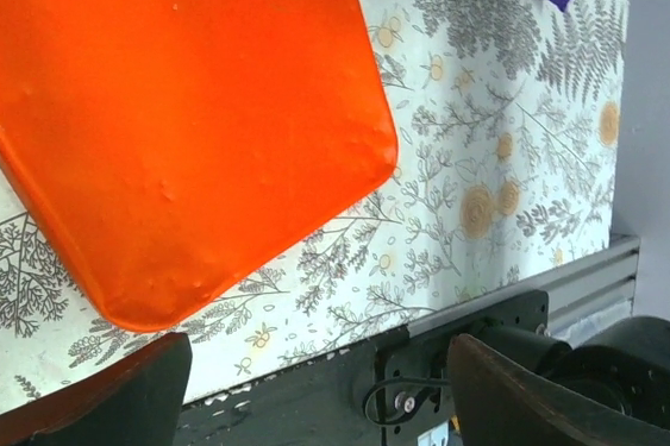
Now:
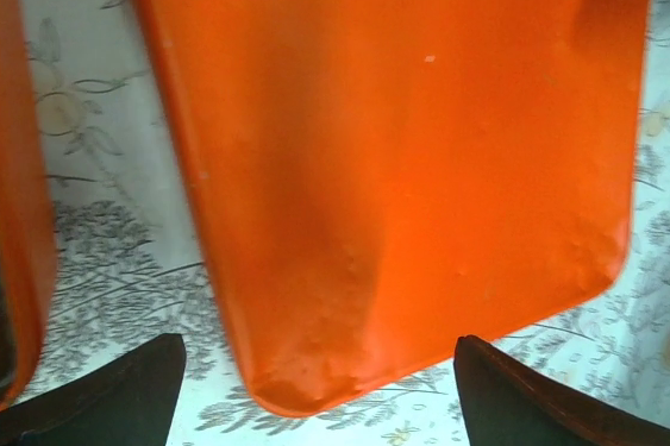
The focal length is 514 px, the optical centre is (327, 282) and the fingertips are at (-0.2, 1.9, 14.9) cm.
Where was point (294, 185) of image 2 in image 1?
[88, 128]
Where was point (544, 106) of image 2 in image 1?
[286, 32]
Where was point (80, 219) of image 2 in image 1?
out of view
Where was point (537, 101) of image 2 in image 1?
[279, 29]
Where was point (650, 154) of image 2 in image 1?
[390, 61]
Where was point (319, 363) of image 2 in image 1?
[162, 279]
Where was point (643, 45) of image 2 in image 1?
out of view
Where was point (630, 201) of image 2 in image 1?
[386, 100]
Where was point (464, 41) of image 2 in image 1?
out of view
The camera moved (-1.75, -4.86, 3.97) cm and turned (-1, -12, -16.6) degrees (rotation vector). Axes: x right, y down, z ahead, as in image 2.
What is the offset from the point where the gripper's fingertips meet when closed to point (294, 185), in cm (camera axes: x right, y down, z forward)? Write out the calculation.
In image 1: (88, 128)
Lens distortion: small
Corrected for the turn = (88, 128) rotated by (1, 12, 16.6) degrees = (257, 84)
Parallax in y = 84 − 185 = -101 px
Pixels from centre = 84 − 282 = -198 px
Depth = (focal length × move down − pixels from centre × move ahead) ÷ parallax = (514 × (-4.86) − (-198) × 3.97) ÷ (-101) = (-2498.04 − (-786.06)) ÷ (-101) = -1711.98 ÷ (-101) = 17.0 cm
Right of the camera = (x − centre x) × depth ÷ focal length = (294 − 327) × 17.0 ÷ 514 = -1.1 cm
Down from the camera = (y − centre y) × depth ÷ focal length = (185 − 282) × 17.0 ÷ 514 = -3.2 cm
Offset = (right, down, depth) − fingertips = (-1.1, -3.2, 17.0) − (-0.2, 1.9, 14.9) = (-0.9, -5.1, 2.1) cm
Between the fingers? no
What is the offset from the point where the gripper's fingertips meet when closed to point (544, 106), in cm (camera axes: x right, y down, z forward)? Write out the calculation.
In image 1: (286, 32)
Lens distortion: small
Corrected for the turn = (286, 32) rotated by (1, 12, 16.6) degrees = (470, 30)
Parallax in y = 30 − 106 = -76 px
Pixels from centre = 30 − 282 = -252 px
Depth = (focal length × move down − pixels from centre × move ahead) ÷ parallax = (514 × (-4.86) − (-252) × 3.97) ÷ (-76) = (-2498.04 − (-1000.44)) ÷ (-76) = -1497.6 ÷ (-76) = 19.7 cm
Right of the camera = (x − centre x) × depth ÷ focal length = (544 − 327) × 19.7 ÷ 514 = 8.3 cm
Down from the camera = (y − centre y) × depth ÷ focal length = (106 − 282) × 19.7 ÷ 514 = -6.7 cm
Offset = (right, down, depth) − fingertips = (8.3, -6.7, 19.7) − (-0.2, 1.9, 14.9) = (8.5, -8.6, 4.8) cm
Between the fingers? no
